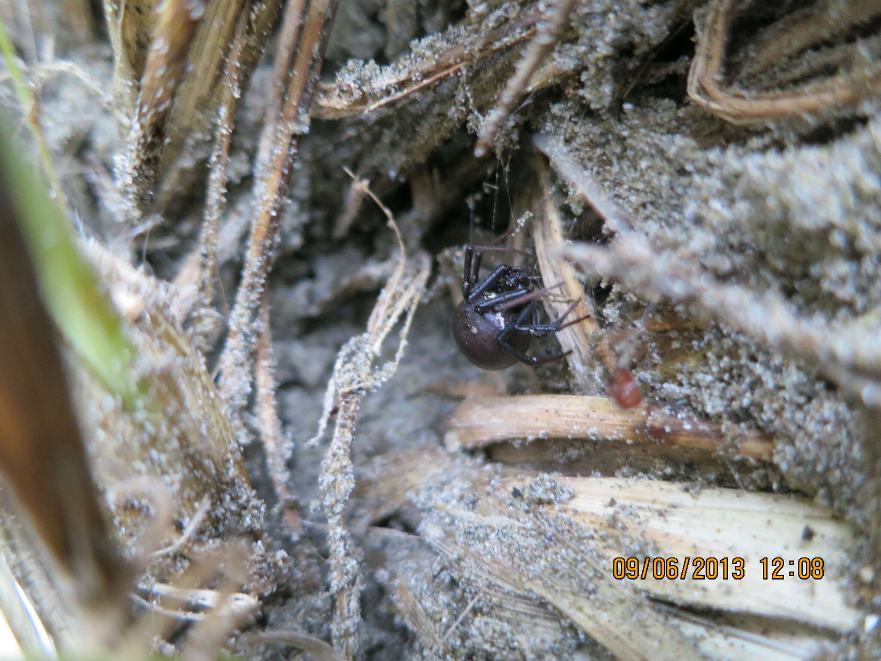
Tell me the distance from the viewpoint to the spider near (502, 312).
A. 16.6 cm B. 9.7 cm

B.

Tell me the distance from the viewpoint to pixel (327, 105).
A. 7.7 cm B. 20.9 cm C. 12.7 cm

A.

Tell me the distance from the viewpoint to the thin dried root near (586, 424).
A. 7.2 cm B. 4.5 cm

A.

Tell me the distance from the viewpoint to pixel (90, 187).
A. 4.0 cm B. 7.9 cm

B.

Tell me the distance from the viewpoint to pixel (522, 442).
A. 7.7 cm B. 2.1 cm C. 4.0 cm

A.

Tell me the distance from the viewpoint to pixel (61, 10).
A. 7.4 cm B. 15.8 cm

A.

